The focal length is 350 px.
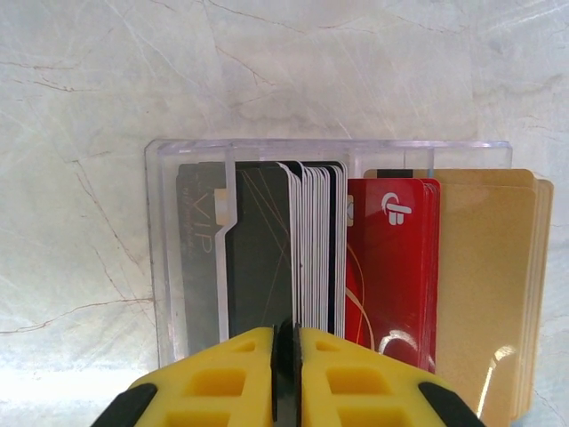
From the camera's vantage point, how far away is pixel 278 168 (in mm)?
92

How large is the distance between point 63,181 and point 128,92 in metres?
0.038

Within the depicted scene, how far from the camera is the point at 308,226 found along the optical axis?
0.096 m

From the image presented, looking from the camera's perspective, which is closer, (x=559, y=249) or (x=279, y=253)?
(x=279, y=253)

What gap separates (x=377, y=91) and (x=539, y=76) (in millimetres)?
140

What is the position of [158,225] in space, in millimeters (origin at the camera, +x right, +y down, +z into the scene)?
(-47, 4, 135)

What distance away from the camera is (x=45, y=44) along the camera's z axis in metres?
0.112

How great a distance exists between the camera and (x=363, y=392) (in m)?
0.072

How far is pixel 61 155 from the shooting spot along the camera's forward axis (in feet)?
0.387

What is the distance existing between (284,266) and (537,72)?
24.1 cm

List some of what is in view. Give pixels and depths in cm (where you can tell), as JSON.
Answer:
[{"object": "clear tray", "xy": [160, 222]}, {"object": "dark card", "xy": [258, 258], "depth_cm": 9.9}]

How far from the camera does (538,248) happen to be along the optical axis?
0.112 meters

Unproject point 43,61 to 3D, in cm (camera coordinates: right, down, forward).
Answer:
(-7.7, -5.0, 11.2)

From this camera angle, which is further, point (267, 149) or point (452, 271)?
point (267, 149)

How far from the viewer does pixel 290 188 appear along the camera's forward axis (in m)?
0.092

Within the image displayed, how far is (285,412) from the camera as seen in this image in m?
0.090

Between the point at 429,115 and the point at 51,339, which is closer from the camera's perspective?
the point at 51,339
